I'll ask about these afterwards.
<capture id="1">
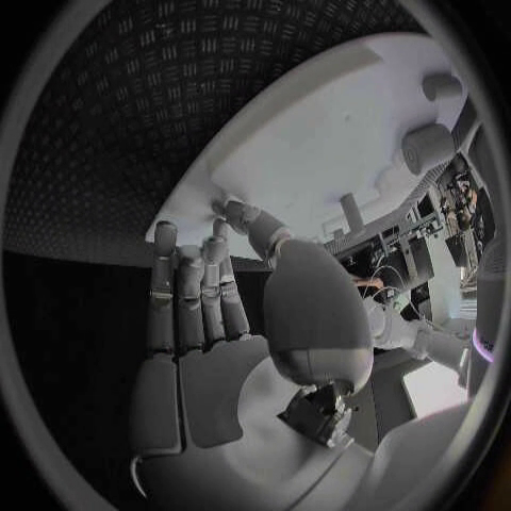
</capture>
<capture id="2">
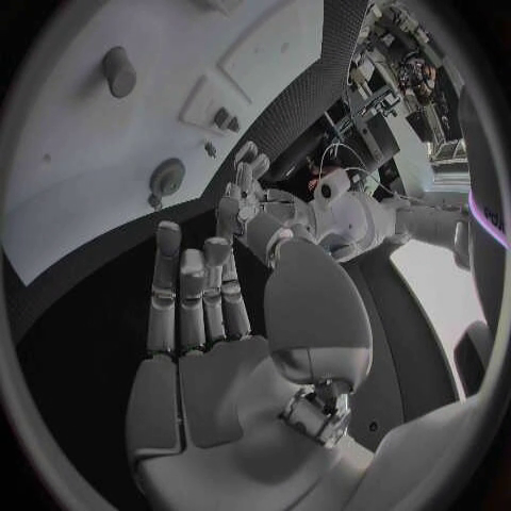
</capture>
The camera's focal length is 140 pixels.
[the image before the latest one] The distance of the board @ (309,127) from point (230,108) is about 45 millimeters.
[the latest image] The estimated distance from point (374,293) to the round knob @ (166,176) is 2407 millimeters.
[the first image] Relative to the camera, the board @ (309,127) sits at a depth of 64 millimeters.
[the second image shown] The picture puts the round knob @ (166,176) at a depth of 177 millimeters.
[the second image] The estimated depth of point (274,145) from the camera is 452 millimeters.
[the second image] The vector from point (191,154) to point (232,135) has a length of 93 millimeters.
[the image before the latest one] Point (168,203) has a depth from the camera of 106 millimeters.
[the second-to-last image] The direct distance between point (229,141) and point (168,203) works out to 70 millimeters.
